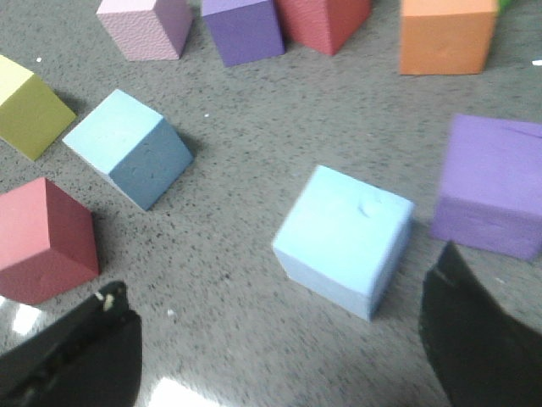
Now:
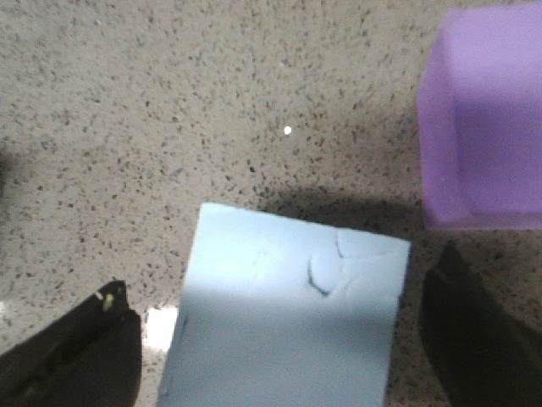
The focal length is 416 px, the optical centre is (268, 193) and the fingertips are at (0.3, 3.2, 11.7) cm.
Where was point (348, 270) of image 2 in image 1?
[379, 207]
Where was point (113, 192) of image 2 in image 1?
[255, 175]
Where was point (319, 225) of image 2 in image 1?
[371, 186]
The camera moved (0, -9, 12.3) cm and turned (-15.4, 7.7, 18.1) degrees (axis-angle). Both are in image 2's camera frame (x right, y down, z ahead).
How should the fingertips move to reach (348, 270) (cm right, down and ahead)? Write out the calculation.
Match in image 1: (379, 207)
Lens distortion: small
With the camera's turn undone = (379, 207) rotated by (15.4, -7.7, -18.1) degrees = (305, 69)
Shift in y = 69 - 270 = -201 px
Pixels from centre = 69 - 193 = -124 px
Depth = (focal length * move down - pixels from centre * move ahead) / shift = (416 * (-9) - (-124) * 12.3) / (-201) = (-3744 - (-1525.2)) / (-201) = -2218.8 / (-201) = 11.0 cm
Right of the camera = (x - centre x) * depth / focal length = (348 - 268) * 11.0 / 416 = 2.1 cm
Down from the camera = (y - centre y) * depth / focal length = (270 - 193) * 11.0 / 416 = 2.0 cm
Offset = (right, down, depth) - fingertips = (2.1, 2.0, 11.0) - (0.3, 3.2, 11.7) = (1.8, -1.2, -0.7) cm
Is that point where the fingertips would close? maybe
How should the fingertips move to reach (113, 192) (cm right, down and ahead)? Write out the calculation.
Match in image 1: (255, 175)
Lens distortion: small
With the camera's turn undone = (255, 175) rotated by (15.4, -7.7, -18.1) degrees = (173, 74)
Shift in y = 74 - 192 = -118 px
Pixels from centre = 74 - 193 = -119 px
Depth = (focal length * move down - pixels from centre * move ahead) / shift = (416 * (-9) - (-119) * 12.3) / (-118) = (-3744 - (-1463.7)) / (-118) = -2280.3 / (-118) = 19.3 cm
Right of the camera = (x - centre x) * depth / focal length = (113 - 268) * 19.3 / 416 = -7.2 cm
Down from the camera = (y - centre y) * depth / focal length = (192 - 193) * 19.3 / 416 = 0.0 cm
Offset = (right, down, depth) - fingertips = (-7.2, 0.0, 19.3) - (0.3, 3.2, 11.7) = (-7.5, -3.2, 7.6) cm
Is that point where the fingertips would close? no
